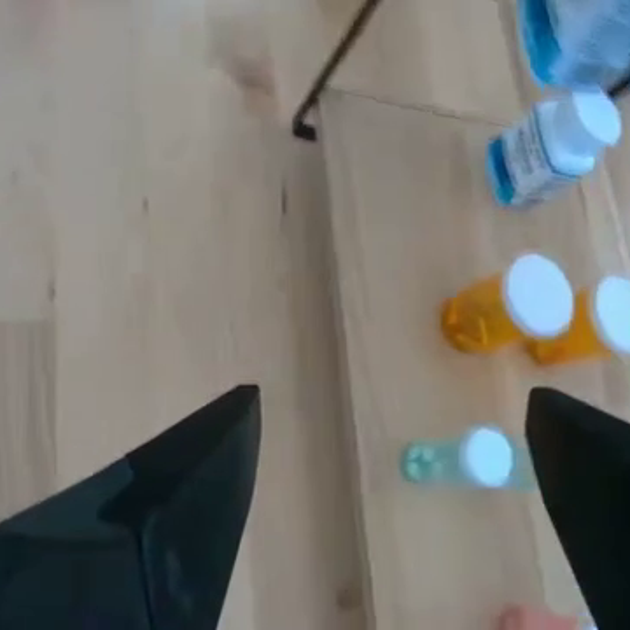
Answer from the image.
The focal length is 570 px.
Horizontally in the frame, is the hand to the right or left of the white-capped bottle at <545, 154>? Left.
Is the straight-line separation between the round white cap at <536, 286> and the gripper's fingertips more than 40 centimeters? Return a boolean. False
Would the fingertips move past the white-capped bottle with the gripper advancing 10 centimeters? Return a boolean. False
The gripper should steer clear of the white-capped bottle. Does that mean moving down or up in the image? Down.
